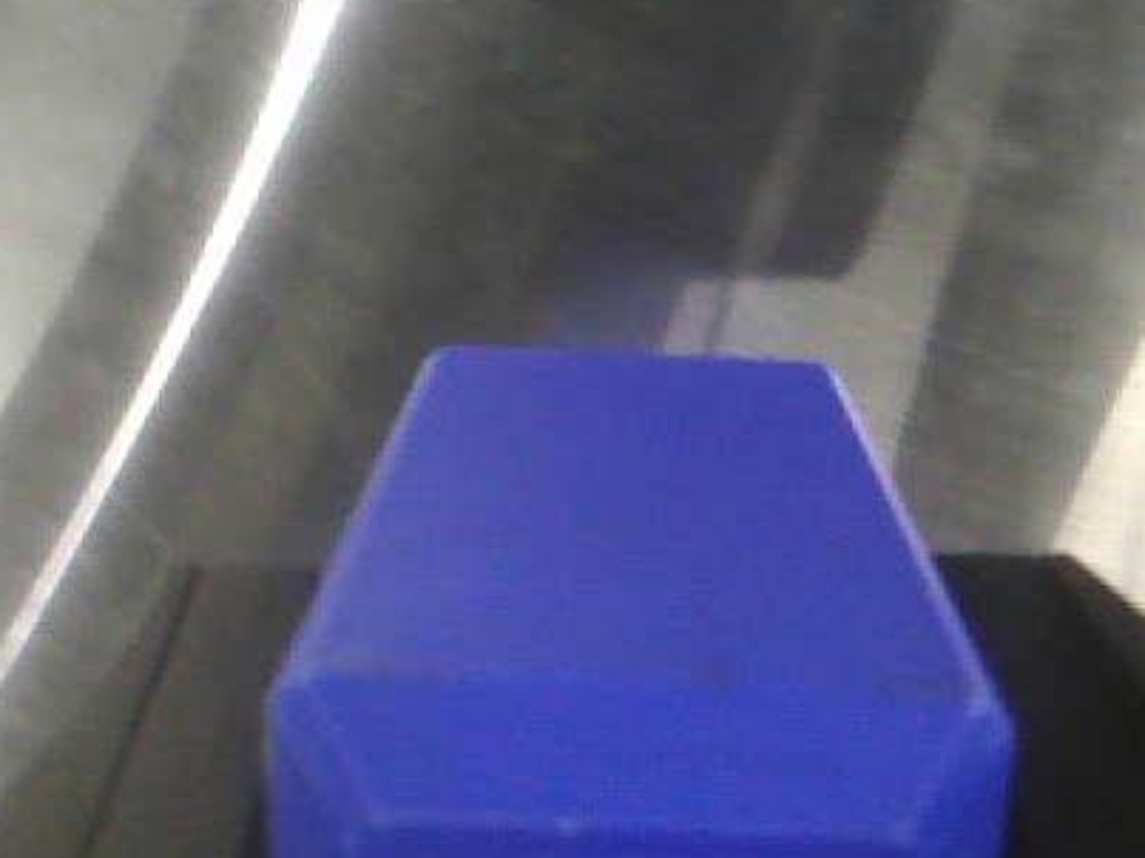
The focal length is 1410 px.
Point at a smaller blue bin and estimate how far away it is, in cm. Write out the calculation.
Pixel: (637, 720)
Opposite edges: (279, 676), (984, 676)
Apparent size = 984 − 279 = 705 px
Actual size ≈ 3.6 cm
Distance from the camera = focal length × actual size ÷ apparent size = 1410 × 3.6 ÷ 705 = 7.2 cm
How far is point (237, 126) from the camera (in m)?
0.22
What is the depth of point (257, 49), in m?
0.22
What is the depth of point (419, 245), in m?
0.22
